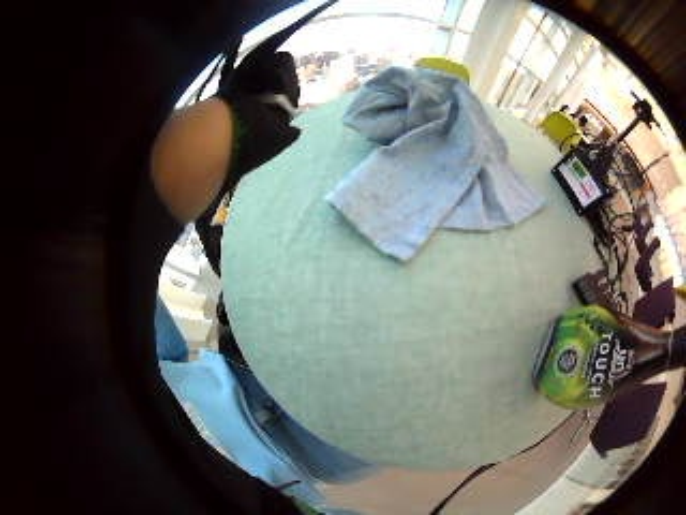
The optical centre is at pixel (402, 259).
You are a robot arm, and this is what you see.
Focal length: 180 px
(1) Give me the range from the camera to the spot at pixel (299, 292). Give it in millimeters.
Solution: approx. 159 mm
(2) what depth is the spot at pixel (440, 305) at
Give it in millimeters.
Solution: approx. 169 mm
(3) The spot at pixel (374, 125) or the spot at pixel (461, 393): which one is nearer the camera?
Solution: the spot at pixel (461, 393)
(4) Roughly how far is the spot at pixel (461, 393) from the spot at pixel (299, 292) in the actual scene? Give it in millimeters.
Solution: approx. 201 mm
